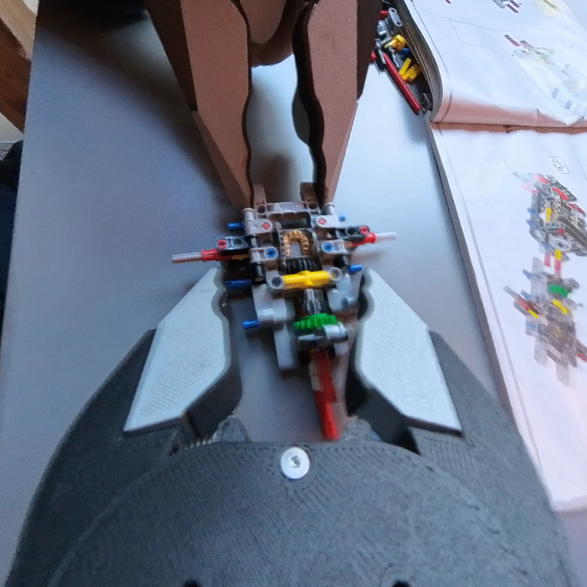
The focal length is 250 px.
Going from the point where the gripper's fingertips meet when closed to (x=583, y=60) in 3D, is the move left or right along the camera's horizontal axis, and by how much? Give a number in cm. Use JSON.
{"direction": "right", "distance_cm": 27.1}

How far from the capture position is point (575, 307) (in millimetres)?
169

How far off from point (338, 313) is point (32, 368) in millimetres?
163

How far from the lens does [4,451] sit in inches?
4.61

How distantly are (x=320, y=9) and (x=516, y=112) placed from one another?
0.193 meters

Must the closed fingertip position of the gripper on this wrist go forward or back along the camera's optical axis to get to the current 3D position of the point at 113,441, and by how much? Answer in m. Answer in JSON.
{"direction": "back", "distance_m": 0.096}

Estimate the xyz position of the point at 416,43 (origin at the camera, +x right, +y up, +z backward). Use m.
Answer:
(0.103, 0.209, -0.206)

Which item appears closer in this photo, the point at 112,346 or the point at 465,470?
the point at 465,470

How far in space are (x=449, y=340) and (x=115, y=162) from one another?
24.7 centimetres

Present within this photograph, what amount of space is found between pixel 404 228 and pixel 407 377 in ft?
0.437

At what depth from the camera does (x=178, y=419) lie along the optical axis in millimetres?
61

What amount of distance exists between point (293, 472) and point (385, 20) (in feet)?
1.163

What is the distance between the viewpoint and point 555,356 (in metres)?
0.157

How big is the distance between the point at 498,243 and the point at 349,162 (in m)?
0.122

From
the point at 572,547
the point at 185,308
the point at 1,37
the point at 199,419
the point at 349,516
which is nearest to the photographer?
the point at 349,516

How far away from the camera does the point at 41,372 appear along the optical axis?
127 millimetres

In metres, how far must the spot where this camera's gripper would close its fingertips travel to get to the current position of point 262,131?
0.113

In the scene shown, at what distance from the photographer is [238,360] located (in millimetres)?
139

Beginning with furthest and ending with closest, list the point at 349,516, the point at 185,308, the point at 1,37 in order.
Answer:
the point at 1,37 → the point at 185,308 → the point at 349,516

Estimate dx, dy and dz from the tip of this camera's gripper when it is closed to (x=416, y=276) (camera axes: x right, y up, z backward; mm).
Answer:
(84, -3, -13)

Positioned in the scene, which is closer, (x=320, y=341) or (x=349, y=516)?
(x=349, y=516)

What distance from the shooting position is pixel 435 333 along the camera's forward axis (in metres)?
0.088

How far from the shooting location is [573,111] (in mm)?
209

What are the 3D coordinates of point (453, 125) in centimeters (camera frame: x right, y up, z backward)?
(13.1, 13.7, -20.1)

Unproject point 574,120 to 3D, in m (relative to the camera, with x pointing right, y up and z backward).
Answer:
(0.237, 0.146, -0.207)

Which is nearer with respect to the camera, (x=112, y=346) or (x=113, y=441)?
(x=113, y=441)

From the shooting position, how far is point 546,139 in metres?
0.208
